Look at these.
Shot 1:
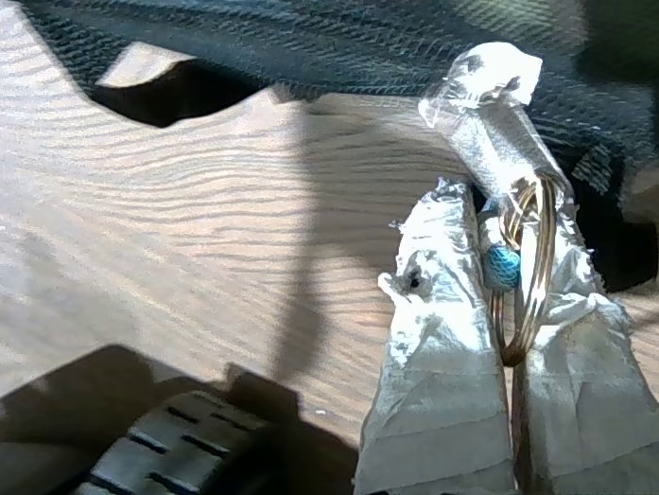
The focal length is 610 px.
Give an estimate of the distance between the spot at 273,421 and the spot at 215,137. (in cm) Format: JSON {"estimate_cm": 18.7}
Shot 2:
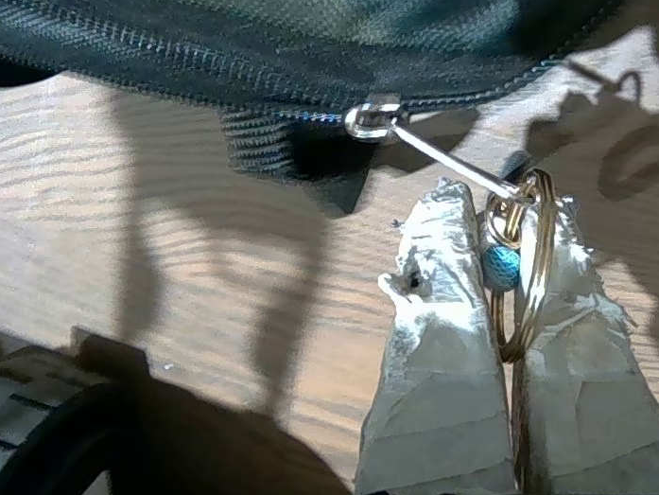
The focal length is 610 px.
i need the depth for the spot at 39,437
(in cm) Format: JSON {"estimate_cm": 34.9}
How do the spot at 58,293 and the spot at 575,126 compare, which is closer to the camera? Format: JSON {"estimate": "spot at 575,126"}
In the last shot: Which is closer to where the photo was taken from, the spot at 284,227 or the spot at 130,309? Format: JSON {"estimate": "spot at 284,227"}
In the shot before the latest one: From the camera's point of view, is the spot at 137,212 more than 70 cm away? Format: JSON {"estimate": false}
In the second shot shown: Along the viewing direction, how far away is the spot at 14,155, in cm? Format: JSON {"estimate_cm": 38.5}
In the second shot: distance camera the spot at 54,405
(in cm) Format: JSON {"estimate_cm": 35.9}
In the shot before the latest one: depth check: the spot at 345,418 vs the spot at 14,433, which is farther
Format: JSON {"estimate": "spot at 14,433"}
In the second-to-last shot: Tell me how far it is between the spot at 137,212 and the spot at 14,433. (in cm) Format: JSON {"estimate_cm": 27.3}
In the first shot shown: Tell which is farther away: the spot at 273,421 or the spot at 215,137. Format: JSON {"estimate": "spot at 273,421"}
